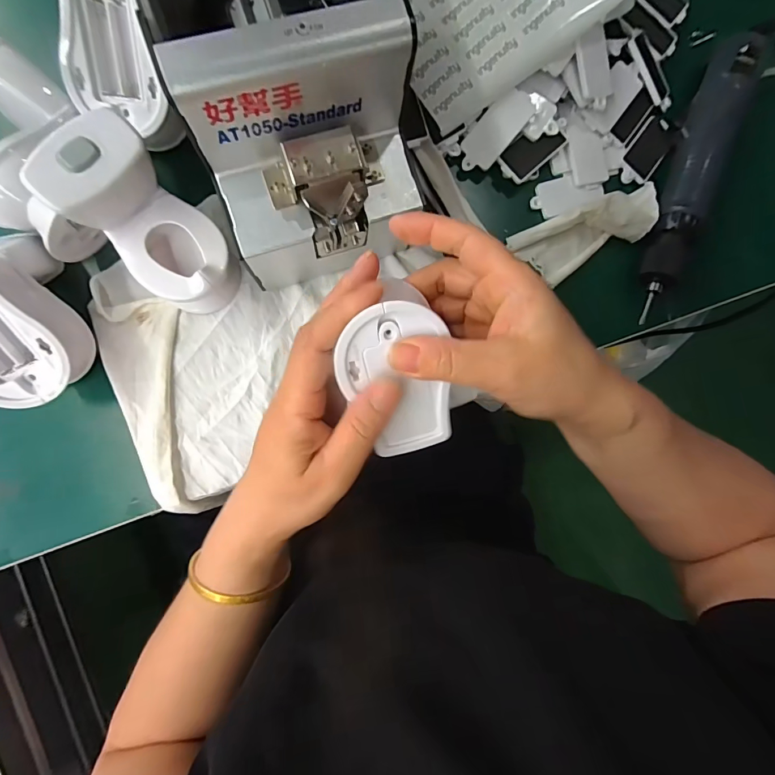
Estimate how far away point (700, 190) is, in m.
0.328
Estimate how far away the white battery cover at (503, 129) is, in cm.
33.3
